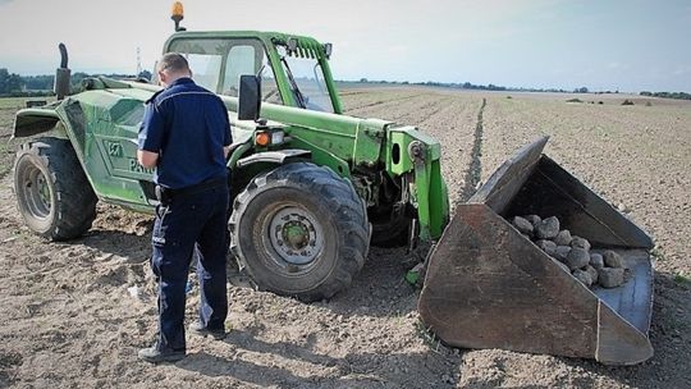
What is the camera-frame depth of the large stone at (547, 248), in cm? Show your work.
Edge pixels: (537, 240), (553, 252)
Actual span across the line of sight ≈ 15.5 cm
Span in pixels = √((553 - 537)² + (252 - 240)²) = 20 px
Focal length ≈ 660 px
Depth = focal length × actual span / span in pixels = 660 × 15.5 / 20 = 511.5 cm
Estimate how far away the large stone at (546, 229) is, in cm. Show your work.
Edge pixels: (536, 228), (560, 228)
Actual span across the line of sight ≈ 18.9 cm
Span in pixels = 560 - 536 = 24 px
Depth = focal length × actual span / span in pixels = 660 × 18.9 / 24 = 519.7 cm
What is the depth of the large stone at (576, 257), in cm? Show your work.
Edge pixels: (565, 258), (590, 258)
Actual span across the line of sight ≈ 18.0 cm
Span in pixels = 590 - 565 = 25 px
Depth = focal length × actual span / span in pixels = 660 × 18.0 / 25 = 475.2 cm
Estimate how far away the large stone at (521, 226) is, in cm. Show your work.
Edge pixels: (512, 218), (533, 232)
Actual span across the line of sight ≈ 19.6 cm
Span in pixels = √((533 - 512)² + (232 - 218)²) = 25 px
Depth = focal length × actual span / span in pixels = 660 × 19.6 / 25 = 517.4 cm
